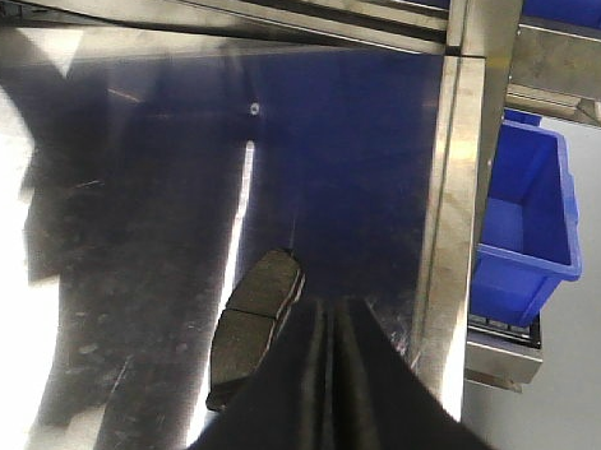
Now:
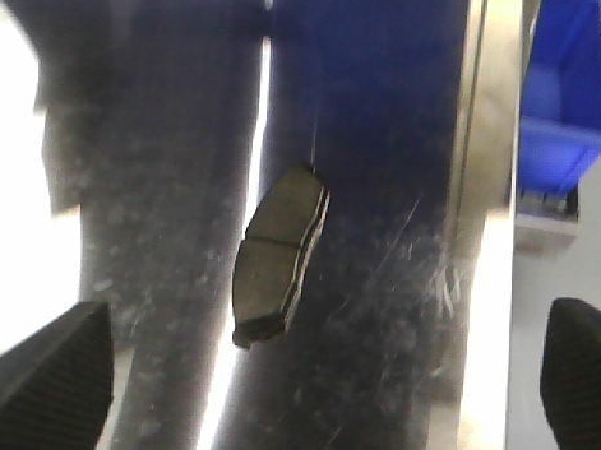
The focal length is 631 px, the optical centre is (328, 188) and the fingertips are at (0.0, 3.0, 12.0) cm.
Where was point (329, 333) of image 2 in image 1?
[299, 398]
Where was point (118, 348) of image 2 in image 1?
[95, 408]
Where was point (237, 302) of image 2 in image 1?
[215, 366]
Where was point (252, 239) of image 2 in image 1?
[231, 310]
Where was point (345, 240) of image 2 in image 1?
[317, 315]
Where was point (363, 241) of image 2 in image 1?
[333, 317]
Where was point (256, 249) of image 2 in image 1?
[235, 320]
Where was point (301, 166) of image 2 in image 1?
[281, 250]
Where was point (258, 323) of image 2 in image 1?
[232, 386]
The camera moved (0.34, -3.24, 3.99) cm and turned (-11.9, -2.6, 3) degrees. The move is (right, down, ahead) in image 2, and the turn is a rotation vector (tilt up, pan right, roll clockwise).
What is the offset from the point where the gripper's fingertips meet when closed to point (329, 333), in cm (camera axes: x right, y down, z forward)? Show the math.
Same point in image 1: (299, 398)
Lens distortion: small
Corrected for the turn = (299, 398) rotated by (11.9, 2.6, -3) degrees = (336, 260)
Disparity in y = 260 - 333 = -73 px
Pixels from centre = 260 - 188 = 72 px
Depth = (focal length * move down - pixels from centre * move ahead) / disparity = (631 * (-3.24) - 72 * 3.99) / (-73) = (-2044.44 - 287.28) / (-73) = -2331.72 / (-73) = 31.9 cm
Right of the camera = (x - centre x) * depth / focal length = (329 - 328) * 31.9 / 631 = 0.1 cm
Down from the camera = (y - centre y) * depth / focal length = (333 - 188) * 31.9 / 631 = 7.3 cm
From the fingertips = (right, down, depth) - fingertips = (0.1, 7.3, 31.9) - (0.0, 3.0, 12.0) = (0.1, 4.3, 19.9) cm
Is that point where the fingertips would close? no
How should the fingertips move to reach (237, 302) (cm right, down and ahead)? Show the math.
Same point in image 1: (215, 366)
Lens distortion: small
Corrected for the turn = (215, 366) rotated by (11.9, 2.6, -3) degrees = (254, 234)
Disparity in y = 234 - 302 = -68 px
Pixels from centre = 234 - 188 = 46 px
Depth = (focal length * move down - pixels from centre * move ahead) / disparity = (631 * (-3.24) - 46 * 3.99) / (-68) = (-2044.44 - 183.54) / (-68) = -2227.98 / (-68) = 32.8 cm
Right of the camera = (x - centre x) * depth / focal length = (237 - 328) * 32.8 / 631 = -4.7 cm
Down from the camera = (y - centre y) * depth / focal length = (302 - 188) * 32.8 / 631 = 5.9 cm
From the fingertips = (right, down, depth) - fingertips = (-4.7, 5.9, 32.8) - (0.0, 3.0, 12.0) = (-4.7, 2.9, 20.8) cm
Is that point where the fingertips would close? no
